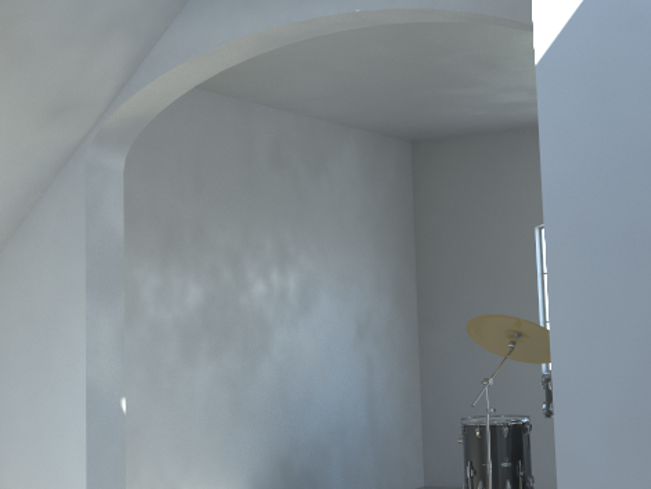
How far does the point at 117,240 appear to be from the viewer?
19.3ft

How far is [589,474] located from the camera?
10.0 ft

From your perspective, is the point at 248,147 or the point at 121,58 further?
the point at 248,147

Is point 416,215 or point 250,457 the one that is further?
point 416,215

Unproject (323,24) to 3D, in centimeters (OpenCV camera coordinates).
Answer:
(-1, -94, 519)

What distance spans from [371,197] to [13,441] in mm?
4733

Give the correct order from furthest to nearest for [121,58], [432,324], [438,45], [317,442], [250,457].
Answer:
[432,324] → [317,442] → [250,457] → [438,45] → [121,58]

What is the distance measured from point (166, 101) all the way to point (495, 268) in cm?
500

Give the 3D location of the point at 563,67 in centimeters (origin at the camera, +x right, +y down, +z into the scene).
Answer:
(62, -46, 314)

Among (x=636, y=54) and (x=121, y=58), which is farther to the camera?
(x=121, y=58)

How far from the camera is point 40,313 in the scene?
5814mm

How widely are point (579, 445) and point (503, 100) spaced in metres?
5.99

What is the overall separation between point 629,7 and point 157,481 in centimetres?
526

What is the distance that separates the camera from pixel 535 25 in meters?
3.19

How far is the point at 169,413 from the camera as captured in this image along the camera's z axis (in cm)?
771

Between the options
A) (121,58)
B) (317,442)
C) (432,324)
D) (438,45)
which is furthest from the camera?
(432,324)

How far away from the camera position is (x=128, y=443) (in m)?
7.37

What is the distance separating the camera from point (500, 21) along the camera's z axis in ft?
15.6

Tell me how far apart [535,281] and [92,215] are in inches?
202

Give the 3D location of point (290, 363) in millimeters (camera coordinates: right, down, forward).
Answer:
(-248, 847, 8870)

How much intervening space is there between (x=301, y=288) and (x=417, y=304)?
1812 mm

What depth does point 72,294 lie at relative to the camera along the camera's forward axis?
5713 mm

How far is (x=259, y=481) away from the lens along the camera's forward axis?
8.47 metres
